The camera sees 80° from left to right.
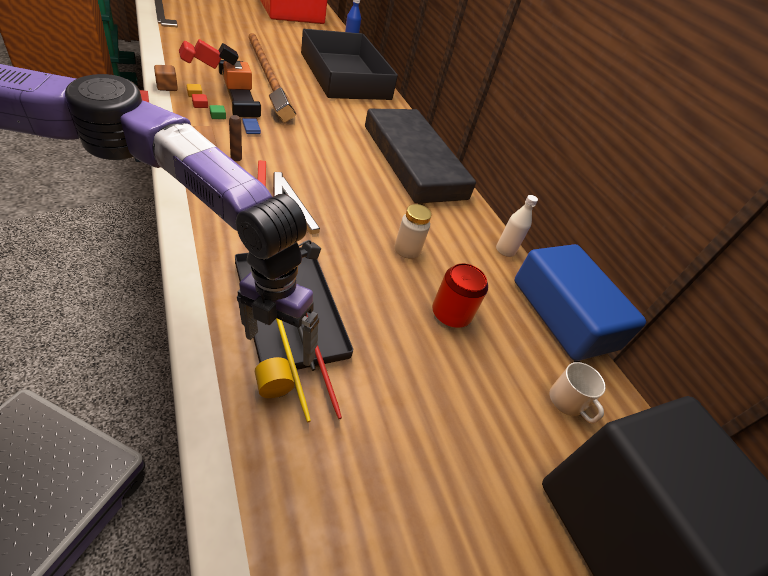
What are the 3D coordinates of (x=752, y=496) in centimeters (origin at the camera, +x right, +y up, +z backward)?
(55.8, -31.6, -69.6)

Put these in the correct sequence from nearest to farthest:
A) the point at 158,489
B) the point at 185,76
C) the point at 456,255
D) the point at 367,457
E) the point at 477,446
1. the point at 367,457
2. the point at 477,446
3. the point at 456,255
4. the point at 158,489
5. the point at 185,76

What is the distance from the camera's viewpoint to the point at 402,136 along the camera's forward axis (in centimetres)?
163.5

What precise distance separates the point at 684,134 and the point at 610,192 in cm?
42.5

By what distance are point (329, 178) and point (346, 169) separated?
0.088 metres

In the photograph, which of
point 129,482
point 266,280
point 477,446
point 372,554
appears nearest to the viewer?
point 266,280

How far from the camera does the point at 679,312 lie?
206.3cm

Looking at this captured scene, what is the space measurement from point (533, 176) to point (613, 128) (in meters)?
0.593

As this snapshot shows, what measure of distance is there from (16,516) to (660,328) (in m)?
2.548

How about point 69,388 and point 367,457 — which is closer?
point 367,457

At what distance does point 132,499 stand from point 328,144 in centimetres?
141.9

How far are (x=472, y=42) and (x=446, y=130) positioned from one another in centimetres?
64.1

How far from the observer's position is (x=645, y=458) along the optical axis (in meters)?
0.704

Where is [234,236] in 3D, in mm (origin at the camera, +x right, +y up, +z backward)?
(-400, 138, -1231)

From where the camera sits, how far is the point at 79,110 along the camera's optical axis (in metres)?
0.668

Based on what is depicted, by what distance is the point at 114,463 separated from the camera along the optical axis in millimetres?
1483

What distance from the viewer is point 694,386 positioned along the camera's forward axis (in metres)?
2.045

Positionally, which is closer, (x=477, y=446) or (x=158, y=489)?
(x=477, y=446)

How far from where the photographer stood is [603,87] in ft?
7.430

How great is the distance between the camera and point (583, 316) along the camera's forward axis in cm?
110.6

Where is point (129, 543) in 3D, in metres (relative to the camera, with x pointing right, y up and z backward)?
(-0.832, -0.836, -1.503)

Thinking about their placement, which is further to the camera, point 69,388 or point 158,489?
point 69,388

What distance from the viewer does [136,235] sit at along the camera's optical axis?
2.441 m
